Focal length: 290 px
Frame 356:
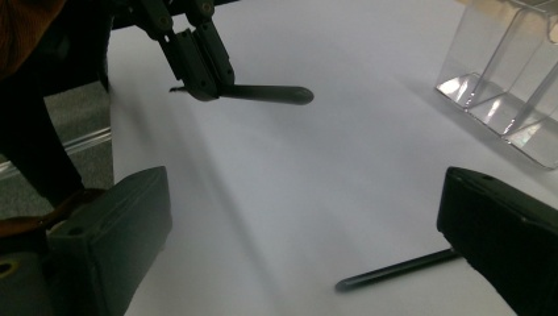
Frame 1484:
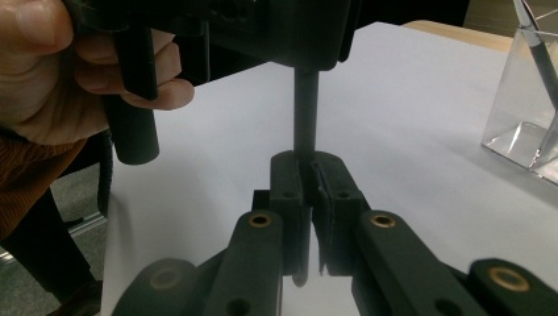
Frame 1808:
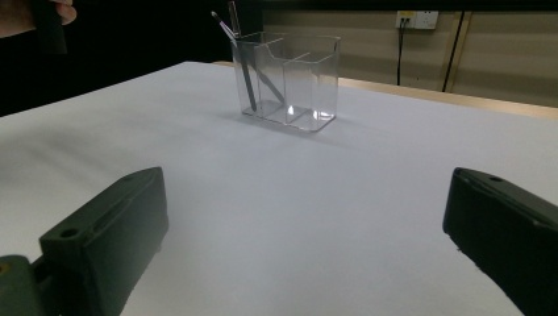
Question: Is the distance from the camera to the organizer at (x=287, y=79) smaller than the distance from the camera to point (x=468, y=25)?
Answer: Yep.

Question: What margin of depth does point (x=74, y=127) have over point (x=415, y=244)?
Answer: 21.2 cm.

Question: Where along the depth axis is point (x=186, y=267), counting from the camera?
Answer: 19.6 cm.

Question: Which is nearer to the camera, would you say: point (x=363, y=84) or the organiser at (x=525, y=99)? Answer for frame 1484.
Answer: The organiser at (x=525, y=99).

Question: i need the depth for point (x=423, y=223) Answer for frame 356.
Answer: 20.7 cm.

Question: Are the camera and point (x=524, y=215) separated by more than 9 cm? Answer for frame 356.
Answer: Nope.

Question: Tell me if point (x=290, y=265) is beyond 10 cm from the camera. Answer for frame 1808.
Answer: Yep.

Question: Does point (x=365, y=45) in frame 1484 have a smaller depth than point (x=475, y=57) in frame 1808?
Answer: Yep.

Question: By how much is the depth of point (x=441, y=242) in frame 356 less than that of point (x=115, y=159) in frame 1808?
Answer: 12.9 cm.

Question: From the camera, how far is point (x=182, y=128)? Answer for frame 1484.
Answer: 37.8 cm.

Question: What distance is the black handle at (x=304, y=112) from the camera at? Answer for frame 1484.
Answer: 8.3 cm.

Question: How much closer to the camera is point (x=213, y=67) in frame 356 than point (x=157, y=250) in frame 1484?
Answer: 6.8 cm.

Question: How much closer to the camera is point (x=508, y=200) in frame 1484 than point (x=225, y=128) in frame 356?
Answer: 8.4 cm.

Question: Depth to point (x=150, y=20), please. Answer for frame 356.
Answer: 14.4 cm.

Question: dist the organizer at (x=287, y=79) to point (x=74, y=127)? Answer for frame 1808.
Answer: 32.0 cm.

